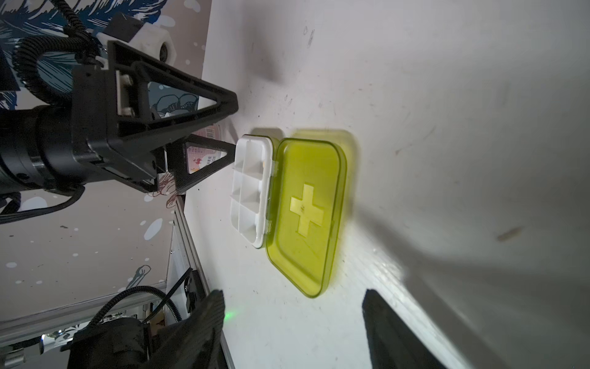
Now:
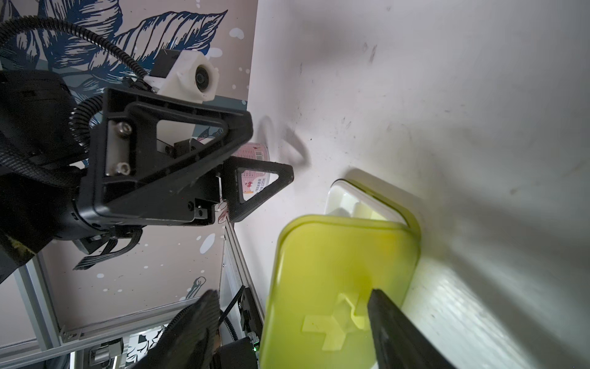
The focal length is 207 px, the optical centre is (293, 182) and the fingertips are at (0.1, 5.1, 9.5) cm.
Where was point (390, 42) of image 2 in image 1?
[326, 29]
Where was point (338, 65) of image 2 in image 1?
[284, 46]
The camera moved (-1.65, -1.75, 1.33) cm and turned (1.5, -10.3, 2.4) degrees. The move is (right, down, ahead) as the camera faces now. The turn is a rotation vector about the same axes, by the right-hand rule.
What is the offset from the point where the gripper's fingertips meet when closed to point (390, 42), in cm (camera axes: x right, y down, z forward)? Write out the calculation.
Match in image 1: (326, 29)
Lens distortion: small
With the camera's turn undone = (326, 29) rotated by (-1.5, 10.3, -2.4) degrees = (358, 29)
Disparity in x = 358 - 390 = -32 px
Pixels from centre = 358 - 293 = 65 px
Depth = (focal length * move right - pixels from centre * move ahead) / disparity = (207 * (-1.65) - 65 * 1.33) / (-32) = (-341.55 - 86.45) / (-32) = -428 / (-32) = 13.4 cm
Right of the camera: about 6.3 cm
Down from the camera: about -8.5 cm
From the fingertips = (right, down, depth) - fingertips = (6.3, -8.5, 13.4) - (0.1, 5.1, 9.5) = (6.2, -13.6, 3.9) cm
If I closed now, would that point be between the fingertips? no
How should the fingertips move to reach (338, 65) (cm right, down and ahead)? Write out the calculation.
Match in image 1: (284, 46)
Lens distortion: small
With the camera's turn undone = (284, 46) rotated by (-1.5, 10.3, -2.4) degrees = (316, 53)
Disparity in x = 316 - 338 = -22 px
Pixels from centre = 316 - 293 = 23 px
Depth = (focal length * move right - pixels from centre * move ahead) / disparity = (207 * (-1.65) - 23 * 1.33) / (-22) = (-341.55 - 30.59) / (-22) = -372.14 / (-22) = 16.9 cm
Right of the camera: about 3.7 cm
Down from the camera: about -8.8 cm
From the fingertips = (right, down, depth) - fingertips = (3.7, -8.8, 16.9) - (0.1, 5.1, 9.5) = (3.6, -13.9, 7.4) cm
If I closed now, would that point be between the fingertips? no
